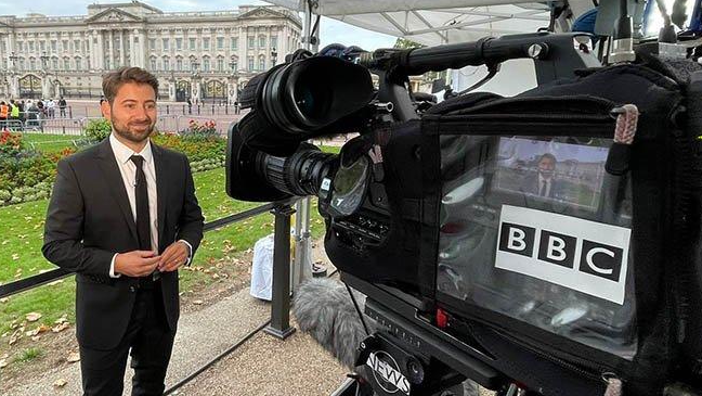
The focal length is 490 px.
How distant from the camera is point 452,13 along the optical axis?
26.5 feet

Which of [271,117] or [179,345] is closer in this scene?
[271,117]

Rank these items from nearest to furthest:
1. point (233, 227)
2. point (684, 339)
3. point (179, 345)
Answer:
point (684, 339) < point (179, 345) < point (233, 227)

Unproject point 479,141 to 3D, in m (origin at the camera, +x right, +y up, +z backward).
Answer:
(0.22, 0.10, -0.87)

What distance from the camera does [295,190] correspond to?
4.55 ft

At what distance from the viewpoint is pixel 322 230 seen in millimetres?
7571

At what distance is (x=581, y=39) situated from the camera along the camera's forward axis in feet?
2.91

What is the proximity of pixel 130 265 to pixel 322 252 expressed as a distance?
449 centimetres

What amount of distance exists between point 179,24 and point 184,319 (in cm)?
5863

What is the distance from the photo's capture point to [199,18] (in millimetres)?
54392

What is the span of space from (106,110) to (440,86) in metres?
1.51

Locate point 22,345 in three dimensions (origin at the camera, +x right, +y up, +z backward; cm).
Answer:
(-261, -117, -367)

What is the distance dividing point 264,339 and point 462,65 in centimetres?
338

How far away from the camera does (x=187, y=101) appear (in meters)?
40.1

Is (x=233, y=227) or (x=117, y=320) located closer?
(x=117, y=320)

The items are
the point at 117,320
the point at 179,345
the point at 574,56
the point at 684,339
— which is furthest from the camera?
the point at 179,345

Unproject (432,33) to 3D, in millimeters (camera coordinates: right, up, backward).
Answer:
(1420, 2930, -8778)

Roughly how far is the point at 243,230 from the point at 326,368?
403cm

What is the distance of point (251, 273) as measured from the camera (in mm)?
4992

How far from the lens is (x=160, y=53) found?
58674mm

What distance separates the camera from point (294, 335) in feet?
13.1

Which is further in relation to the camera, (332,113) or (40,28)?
(40,28)

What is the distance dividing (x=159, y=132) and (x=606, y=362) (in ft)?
44.4
